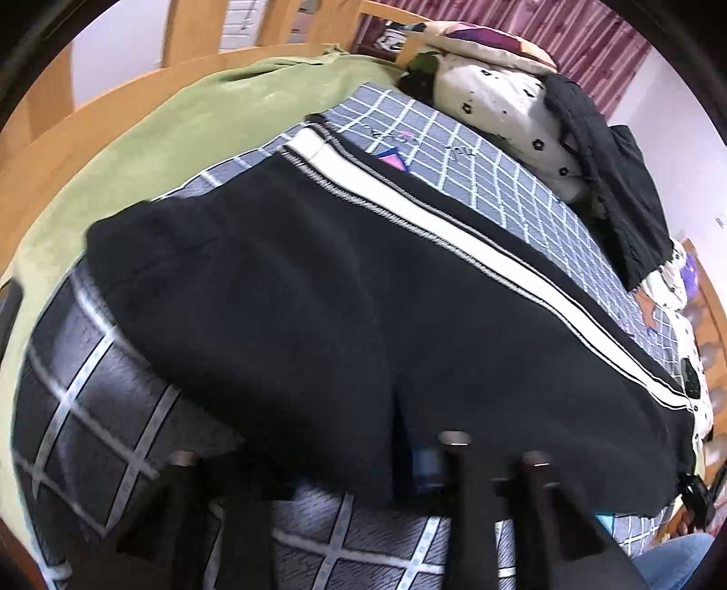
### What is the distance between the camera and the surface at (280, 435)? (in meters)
0.084

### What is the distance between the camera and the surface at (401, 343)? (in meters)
0.138

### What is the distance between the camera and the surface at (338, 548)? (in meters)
0.083

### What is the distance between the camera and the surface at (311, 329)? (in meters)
0.104

